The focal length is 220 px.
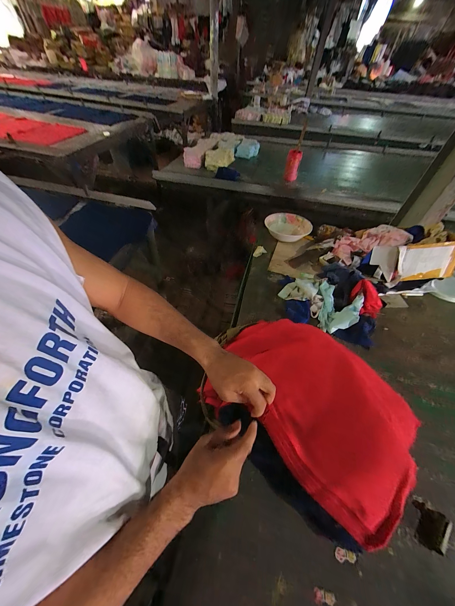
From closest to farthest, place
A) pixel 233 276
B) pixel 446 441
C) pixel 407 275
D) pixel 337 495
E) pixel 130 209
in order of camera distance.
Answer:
1. pixel 337 495
2. pixel 446 441
3. pixel 407 275
4. pixel 130 209
5. pixel 233 276

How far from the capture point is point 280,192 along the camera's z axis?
56.47 inches

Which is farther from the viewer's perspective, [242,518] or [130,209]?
[130,209]

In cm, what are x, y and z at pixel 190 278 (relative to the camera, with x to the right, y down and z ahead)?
(-36.8, -24.6, 211.1)

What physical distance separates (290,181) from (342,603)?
1.762m

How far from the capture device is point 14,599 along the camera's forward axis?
0.177m

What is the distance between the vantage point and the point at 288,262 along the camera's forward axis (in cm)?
84.6

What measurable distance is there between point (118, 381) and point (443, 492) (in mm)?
634

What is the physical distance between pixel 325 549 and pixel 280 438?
186mm

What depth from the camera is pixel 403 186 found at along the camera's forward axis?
1.219 m

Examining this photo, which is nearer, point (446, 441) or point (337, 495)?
point (337, 495)

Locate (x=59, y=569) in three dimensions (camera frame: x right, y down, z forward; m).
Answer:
(-0.171, 0.271, 0.218)

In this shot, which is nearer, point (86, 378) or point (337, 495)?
point (86, 378)

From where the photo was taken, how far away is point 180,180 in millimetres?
1493

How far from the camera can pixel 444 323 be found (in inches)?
27.24

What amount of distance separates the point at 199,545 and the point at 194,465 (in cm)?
15.5

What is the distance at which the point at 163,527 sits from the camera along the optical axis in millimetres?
300

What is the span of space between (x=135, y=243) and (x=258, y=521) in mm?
1150

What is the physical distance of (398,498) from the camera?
13.13 inches

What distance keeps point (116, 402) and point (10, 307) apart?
7.46 inches

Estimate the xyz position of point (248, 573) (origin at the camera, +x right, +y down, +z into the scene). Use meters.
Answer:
(0.034, 0.424, 0.336)

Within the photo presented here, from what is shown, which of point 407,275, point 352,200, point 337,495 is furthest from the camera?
point 352,200

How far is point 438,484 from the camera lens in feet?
1.384
